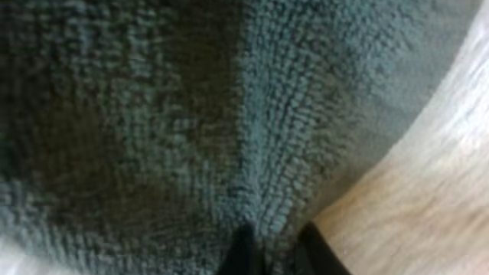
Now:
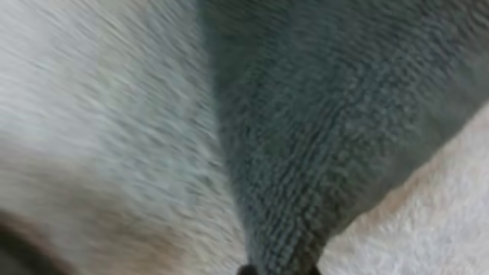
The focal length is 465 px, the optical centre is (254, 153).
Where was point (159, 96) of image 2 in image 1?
out of view
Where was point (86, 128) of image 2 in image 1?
out of view
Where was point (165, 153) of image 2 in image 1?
out of view
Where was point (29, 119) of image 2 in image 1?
out of view
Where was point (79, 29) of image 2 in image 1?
out of view
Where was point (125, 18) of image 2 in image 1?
out of view
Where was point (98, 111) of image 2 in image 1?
out of view
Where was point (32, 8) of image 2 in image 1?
out of view
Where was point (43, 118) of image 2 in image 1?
out of view
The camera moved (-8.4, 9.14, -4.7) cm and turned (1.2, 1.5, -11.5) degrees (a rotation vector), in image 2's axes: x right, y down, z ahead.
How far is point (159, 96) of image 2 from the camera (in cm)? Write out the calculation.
Same point in image 1: out of view, so can't triangulate
Estimated depth ≈ 17.4 cm
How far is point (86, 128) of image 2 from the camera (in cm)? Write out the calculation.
Same point in image 1: out of view, so can't triangulate
Estimated depth ≈ 18.4 cm
